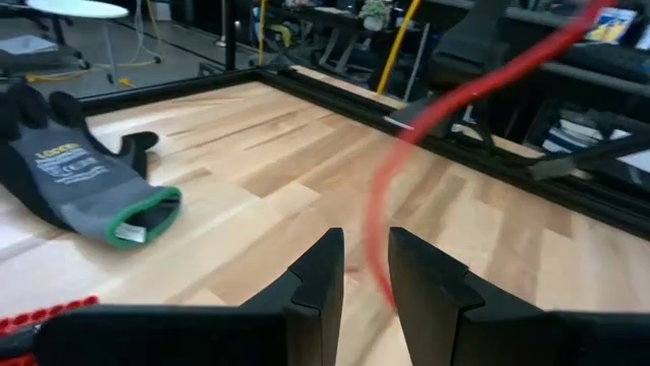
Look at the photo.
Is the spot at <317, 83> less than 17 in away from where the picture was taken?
No
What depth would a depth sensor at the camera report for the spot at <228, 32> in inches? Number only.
111.1
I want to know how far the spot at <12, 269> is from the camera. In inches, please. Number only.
8.9
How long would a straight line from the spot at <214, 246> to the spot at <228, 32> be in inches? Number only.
118.0
